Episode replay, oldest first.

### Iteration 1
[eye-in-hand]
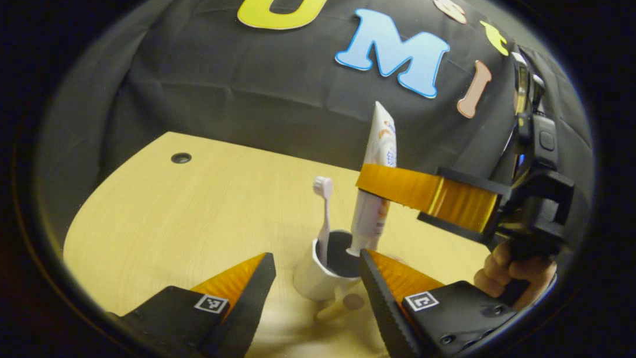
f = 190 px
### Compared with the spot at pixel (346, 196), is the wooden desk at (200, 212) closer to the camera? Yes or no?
yes

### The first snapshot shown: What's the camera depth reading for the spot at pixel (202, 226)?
26.8cm


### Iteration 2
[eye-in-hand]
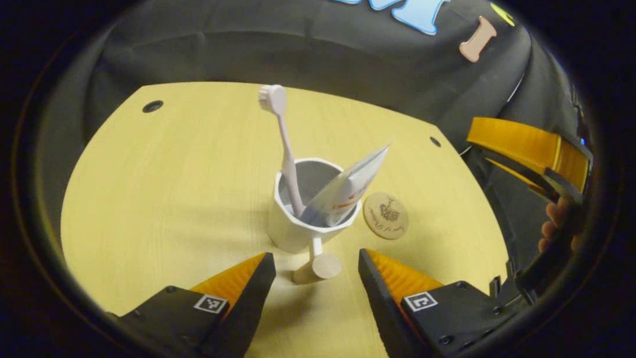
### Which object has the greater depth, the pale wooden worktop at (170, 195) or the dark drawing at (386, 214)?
the dark drawing

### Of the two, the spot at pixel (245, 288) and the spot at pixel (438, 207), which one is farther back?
the spot at pixel (438, 207)

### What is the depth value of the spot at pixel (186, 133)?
28.4cm


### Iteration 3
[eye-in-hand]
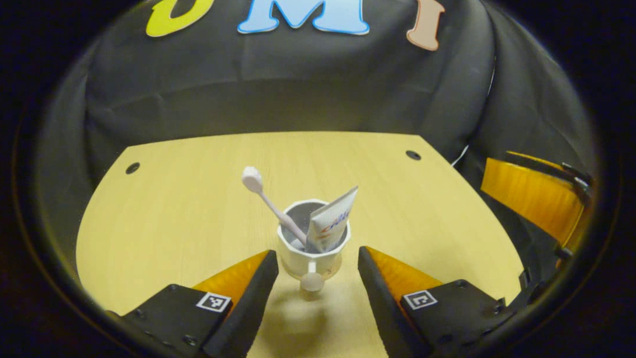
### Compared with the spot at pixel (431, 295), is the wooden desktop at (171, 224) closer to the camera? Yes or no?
no

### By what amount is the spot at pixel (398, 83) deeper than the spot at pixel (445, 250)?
22.0cm

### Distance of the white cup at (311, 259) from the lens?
15.5cm

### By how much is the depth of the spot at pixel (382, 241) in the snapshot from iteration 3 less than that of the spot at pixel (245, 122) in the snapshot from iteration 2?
5.3cm

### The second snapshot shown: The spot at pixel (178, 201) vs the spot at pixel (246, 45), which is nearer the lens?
the spot at pixel (178, 201)

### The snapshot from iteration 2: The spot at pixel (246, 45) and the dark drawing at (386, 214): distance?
59.7cm

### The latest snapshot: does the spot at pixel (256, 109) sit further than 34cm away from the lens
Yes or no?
yes

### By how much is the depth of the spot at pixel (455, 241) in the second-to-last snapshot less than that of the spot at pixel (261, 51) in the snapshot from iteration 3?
8.1cm

